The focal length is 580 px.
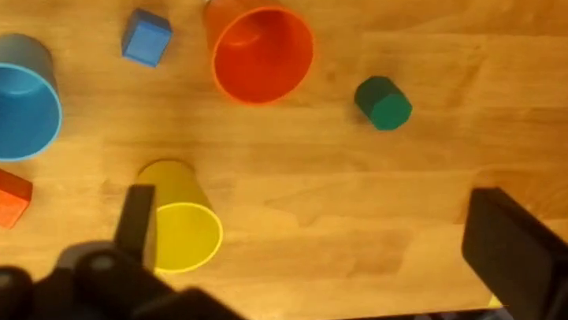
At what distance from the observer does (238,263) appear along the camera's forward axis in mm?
639

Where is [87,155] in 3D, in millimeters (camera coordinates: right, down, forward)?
(-179, -4, 510)

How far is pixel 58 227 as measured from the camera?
1.788 ft

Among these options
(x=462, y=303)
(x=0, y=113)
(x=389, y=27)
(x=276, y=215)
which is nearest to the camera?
(x=0, y=113)

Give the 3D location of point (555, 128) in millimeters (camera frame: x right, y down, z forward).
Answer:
(281, -35, 656)

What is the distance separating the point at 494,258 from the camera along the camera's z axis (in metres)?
0.155

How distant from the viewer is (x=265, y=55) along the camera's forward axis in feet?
1.556

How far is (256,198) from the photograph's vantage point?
595mm

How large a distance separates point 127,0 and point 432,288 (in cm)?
51.9

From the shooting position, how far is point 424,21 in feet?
1.754

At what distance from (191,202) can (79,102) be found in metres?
0.130

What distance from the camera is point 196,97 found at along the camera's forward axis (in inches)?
20.07

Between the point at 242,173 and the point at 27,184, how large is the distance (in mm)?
204

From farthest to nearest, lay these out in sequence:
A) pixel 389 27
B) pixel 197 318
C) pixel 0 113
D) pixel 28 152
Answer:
pixel 389 27, pixel 0 113, pixel 28 152, pixel 197 318

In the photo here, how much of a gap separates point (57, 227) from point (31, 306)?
0.476m

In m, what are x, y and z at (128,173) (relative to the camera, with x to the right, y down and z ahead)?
(-0.148, 0.013, 0.534)

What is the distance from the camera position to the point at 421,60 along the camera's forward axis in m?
0.558

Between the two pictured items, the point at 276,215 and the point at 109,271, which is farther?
the point at 276,215

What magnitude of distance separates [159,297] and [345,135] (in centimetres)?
49.2

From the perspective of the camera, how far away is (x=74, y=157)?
1.663 feet

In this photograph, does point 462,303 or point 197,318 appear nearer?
point 197,318

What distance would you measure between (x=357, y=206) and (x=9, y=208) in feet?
1.160

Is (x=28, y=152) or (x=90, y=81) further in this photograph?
(x=90, y=81)
